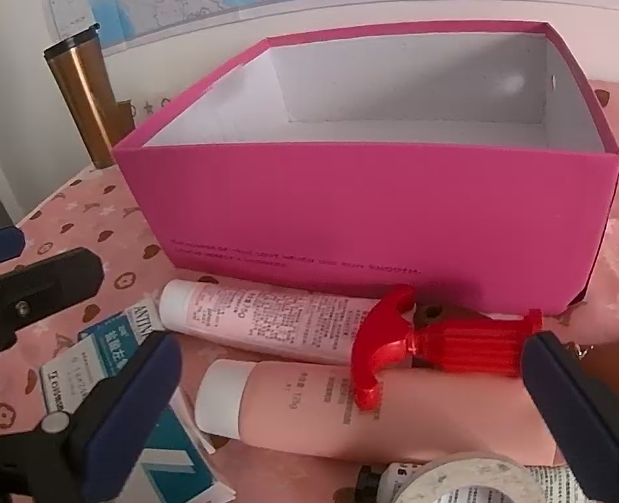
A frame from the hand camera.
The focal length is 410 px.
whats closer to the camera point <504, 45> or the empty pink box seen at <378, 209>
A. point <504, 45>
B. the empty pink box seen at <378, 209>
B

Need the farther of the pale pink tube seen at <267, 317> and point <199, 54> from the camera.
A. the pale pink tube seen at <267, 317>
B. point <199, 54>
B

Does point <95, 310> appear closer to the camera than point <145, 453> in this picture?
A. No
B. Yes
A

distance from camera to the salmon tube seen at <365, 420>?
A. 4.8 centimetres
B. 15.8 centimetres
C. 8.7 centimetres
B

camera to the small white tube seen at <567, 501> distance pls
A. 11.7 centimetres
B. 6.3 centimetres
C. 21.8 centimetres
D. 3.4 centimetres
A

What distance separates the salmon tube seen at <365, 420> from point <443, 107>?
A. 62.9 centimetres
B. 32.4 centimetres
B

